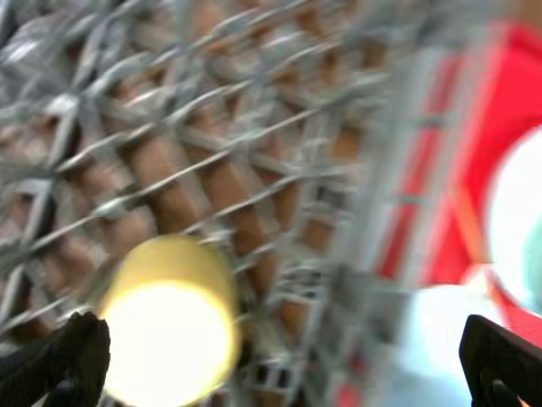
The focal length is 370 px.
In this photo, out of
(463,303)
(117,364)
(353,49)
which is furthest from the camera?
(463,303)

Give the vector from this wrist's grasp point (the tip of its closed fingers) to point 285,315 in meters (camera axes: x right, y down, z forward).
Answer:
(0.008, 0.054, 0.192)

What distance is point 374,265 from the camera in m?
0.235

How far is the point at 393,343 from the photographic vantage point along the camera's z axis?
20.0 cm

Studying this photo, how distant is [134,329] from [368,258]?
148 millimetres

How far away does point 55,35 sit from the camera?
22.6 centimetres

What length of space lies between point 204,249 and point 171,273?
61mm

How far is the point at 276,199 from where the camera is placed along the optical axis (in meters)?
0.276

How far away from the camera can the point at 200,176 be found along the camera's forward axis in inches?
10.39

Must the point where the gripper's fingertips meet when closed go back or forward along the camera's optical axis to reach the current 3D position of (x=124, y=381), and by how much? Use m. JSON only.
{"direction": "forward", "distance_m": 0.058}

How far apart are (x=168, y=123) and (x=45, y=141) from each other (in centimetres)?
7.8

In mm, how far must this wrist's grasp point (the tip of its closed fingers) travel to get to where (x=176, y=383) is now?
88

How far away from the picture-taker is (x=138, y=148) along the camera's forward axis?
0.839 feet

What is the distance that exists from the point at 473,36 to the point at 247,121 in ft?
0.491

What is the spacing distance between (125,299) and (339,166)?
0.186 metres

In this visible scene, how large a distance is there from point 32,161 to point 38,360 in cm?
20.0

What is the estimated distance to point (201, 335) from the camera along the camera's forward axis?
6.40 inches

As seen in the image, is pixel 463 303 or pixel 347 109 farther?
pixel 463 303

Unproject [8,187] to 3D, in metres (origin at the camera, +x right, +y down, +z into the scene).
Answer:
(-0.158, -0.010, 0.225)

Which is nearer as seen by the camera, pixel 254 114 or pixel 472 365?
pixel 472 365

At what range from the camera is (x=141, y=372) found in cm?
15.5

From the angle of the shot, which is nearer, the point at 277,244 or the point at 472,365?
the point at 472,365

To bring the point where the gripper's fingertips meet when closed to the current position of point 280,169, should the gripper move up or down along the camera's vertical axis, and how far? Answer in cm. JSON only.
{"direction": "up", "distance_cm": 5.9}

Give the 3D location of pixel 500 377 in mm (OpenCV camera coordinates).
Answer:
(50, 38, 77)

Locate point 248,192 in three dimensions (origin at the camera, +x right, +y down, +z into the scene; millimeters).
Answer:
(-16, -8, 272)

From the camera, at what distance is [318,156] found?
278mm

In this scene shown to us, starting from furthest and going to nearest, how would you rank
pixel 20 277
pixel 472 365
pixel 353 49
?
pixel 353 49 → pixel 20 277 → pixel 472 365
